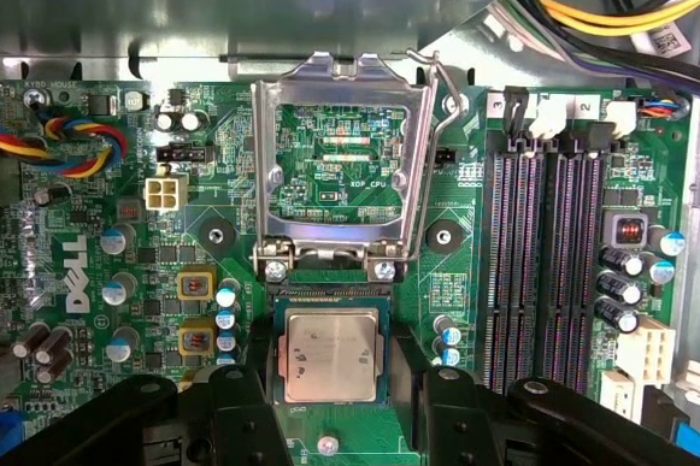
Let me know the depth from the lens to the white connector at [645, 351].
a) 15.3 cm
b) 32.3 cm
a
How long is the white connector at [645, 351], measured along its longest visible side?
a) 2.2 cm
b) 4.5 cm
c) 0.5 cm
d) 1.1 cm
a
